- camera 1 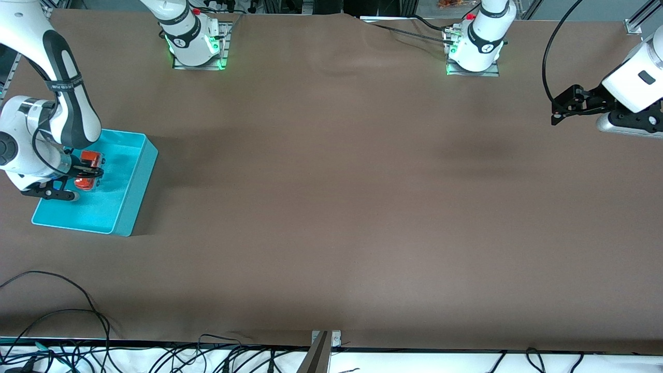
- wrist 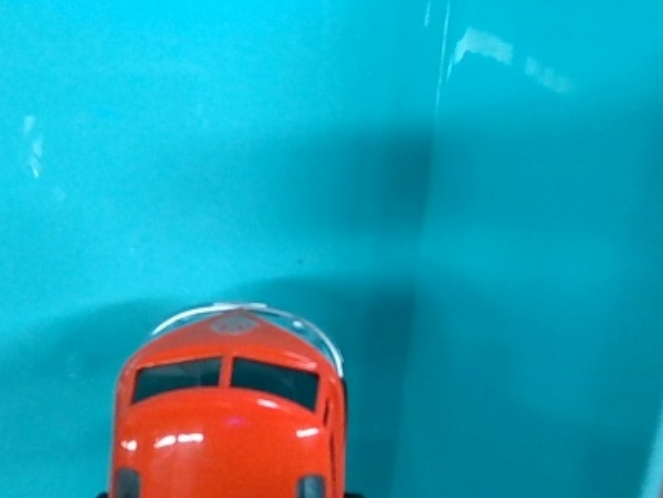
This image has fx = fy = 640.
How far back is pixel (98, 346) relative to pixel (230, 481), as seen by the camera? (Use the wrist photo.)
7.1 cm
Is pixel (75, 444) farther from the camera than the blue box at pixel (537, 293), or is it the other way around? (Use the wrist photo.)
Pixel (75, 444)
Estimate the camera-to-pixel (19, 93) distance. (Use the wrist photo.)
16.7 cm
